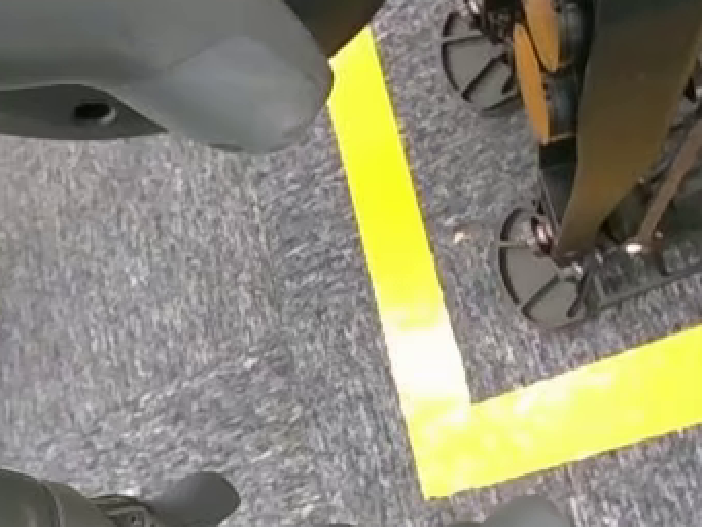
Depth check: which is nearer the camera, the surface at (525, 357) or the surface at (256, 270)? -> I'd say the surface at (525, 357).
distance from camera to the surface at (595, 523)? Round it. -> I'd say 70 cm.
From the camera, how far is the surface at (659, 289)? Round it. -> I'd estimate 70 cm.
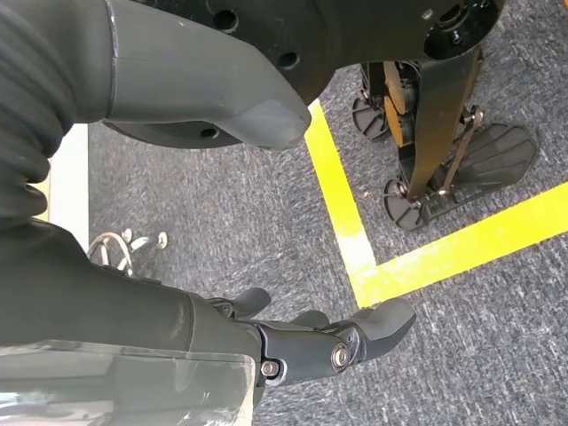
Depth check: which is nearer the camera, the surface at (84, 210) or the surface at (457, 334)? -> I'd say the surface at (457, 334).
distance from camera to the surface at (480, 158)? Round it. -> I'd say 65 cm.
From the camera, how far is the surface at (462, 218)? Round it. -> I'd estimate 66 cm.
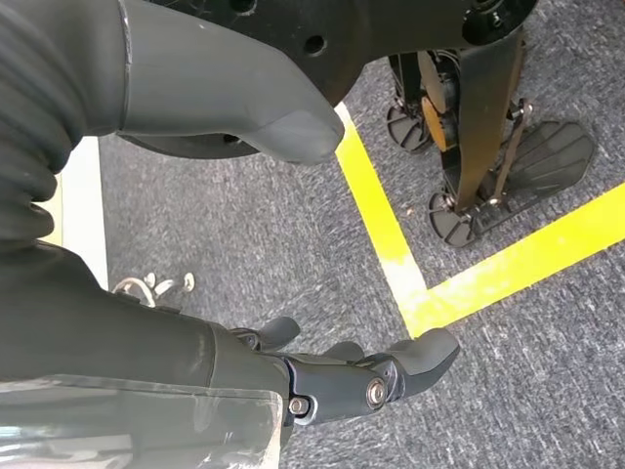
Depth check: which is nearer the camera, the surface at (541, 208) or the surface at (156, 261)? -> I'd say the surface at (541, 208).
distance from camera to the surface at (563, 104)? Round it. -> I'd say 63 cm.
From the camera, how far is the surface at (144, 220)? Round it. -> I'd estimate 169 cm.
